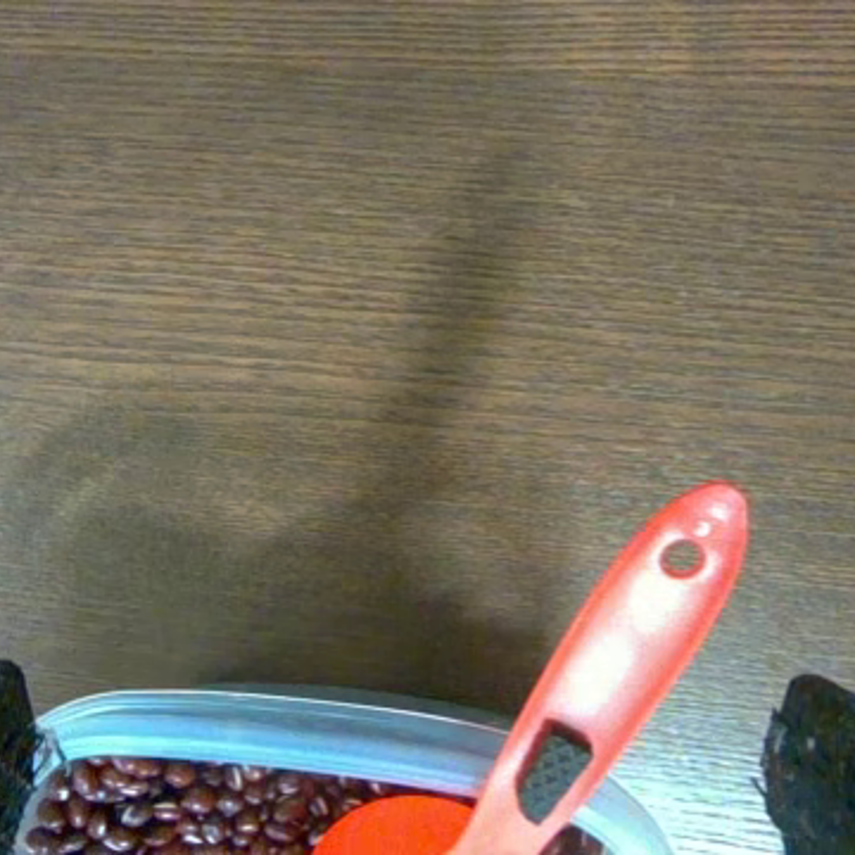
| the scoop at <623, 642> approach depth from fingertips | 3.3 centimetres |
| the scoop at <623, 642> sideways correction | Right by 3.6 centimetres |
